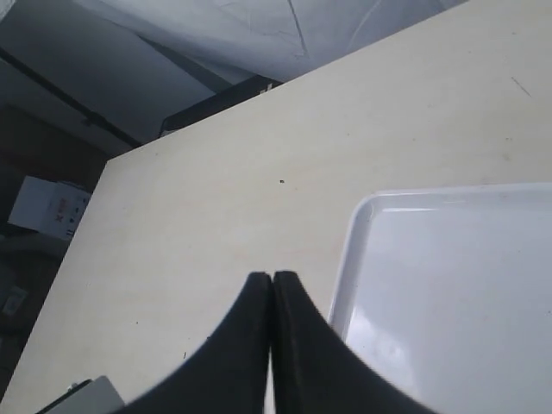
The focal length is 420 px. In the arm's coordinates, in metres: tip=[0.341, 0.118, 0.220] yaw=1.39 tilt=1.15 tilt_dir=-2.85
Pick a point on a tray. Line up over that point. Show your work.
Tray: pixel (442, 305)
Spot straight below the gripper: (542, 396)
Gap right in the image ≈ -0.050 m
Gap up in the image ≈ 0.069 m
Image right, in the arm's axes = (cos(yaw), sin(yaw)) = (cos(1.39), sin(1.39)) = (0.180, 0.984)
Image up, in the arm's axes = (-sin(yaw), cos(yaw)) = (-0.984, 0.180)
Move = gap right × image right + gap up × image up = -0.050 × (0.180, 0.984) + 0.069 × (-0.984, 0.180) = (-0.077, -0.037) m
Target = tip + move = (0.341, 0.118) + (-0.077, -0.037) = (0.264, 0.081) m
Length of the move = √((-0.077)² + (-0.037)²) = 0.085 m
Lined up already (within 0.02 m)? 0.085 ≥ 0.02, so no
